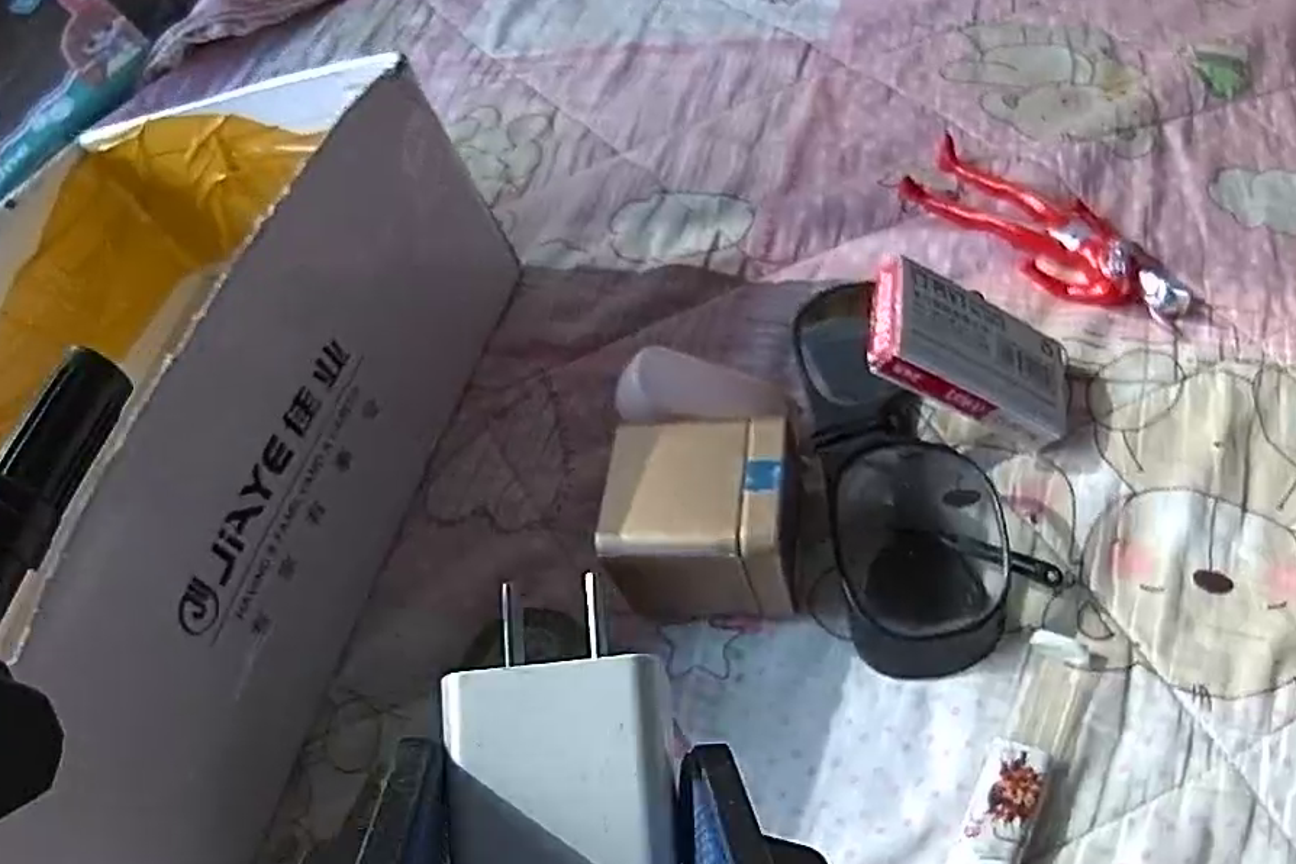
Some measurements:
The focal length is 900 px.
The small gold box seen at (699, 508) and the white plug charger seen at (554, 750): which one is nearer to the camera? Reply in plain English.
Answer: Of the small gold box seen at (699, 508) and the white plug charger seen at (554, 750), the lower depth value goes to the white plug charger.
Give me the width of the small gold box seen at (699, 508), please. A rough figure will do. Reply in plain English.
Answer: The small gold box seen at (699, 508) is roughly 2 inches across.
